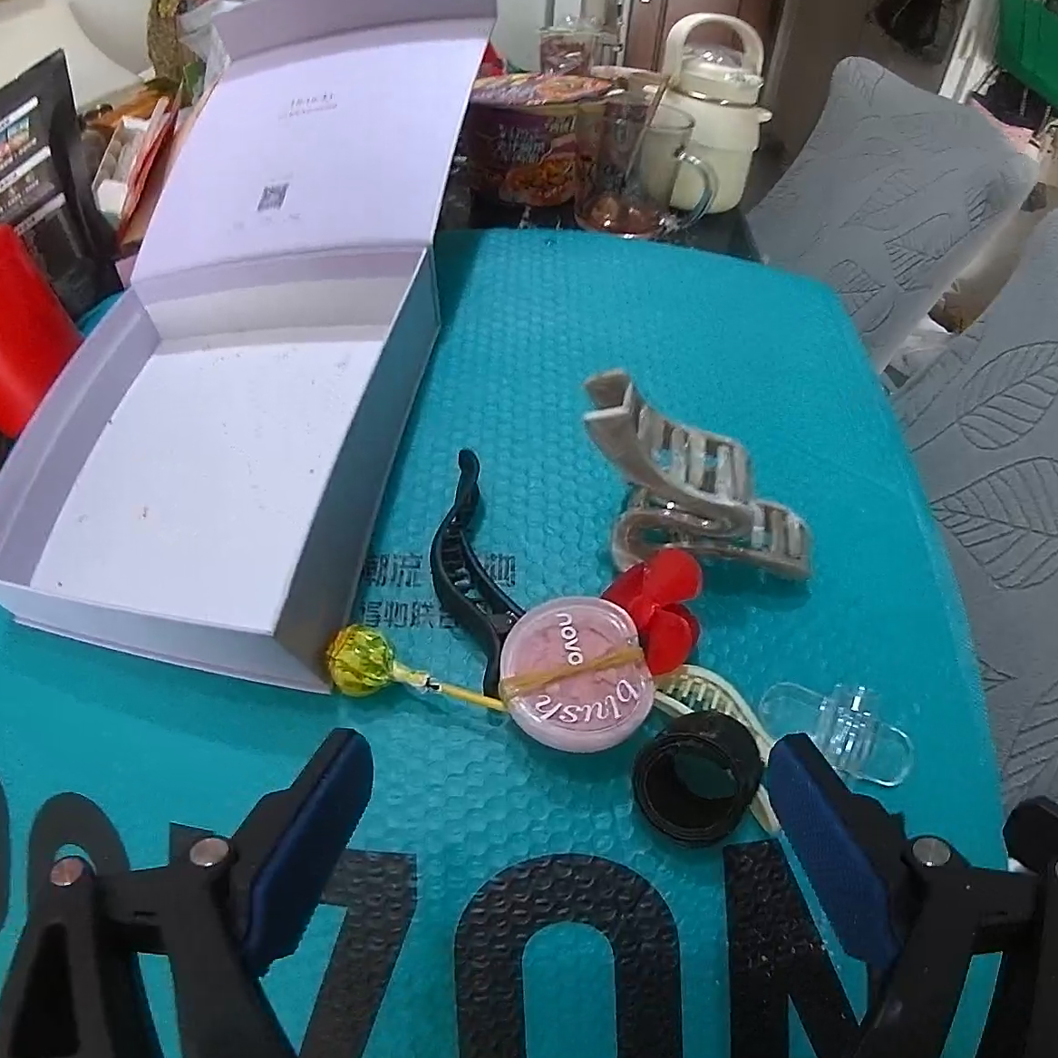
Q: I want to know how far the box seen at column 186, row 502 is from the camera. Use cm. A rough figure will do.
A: 24 centimeters.
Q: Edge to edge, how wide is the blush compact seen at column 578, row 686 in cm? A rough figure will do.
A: 5 centimeters.
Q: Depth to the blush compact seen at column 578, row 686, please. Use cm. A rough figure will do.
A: 18 centimeters.
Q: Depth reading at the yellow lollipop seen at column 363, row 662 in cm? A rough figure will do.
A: 19 centimeters.
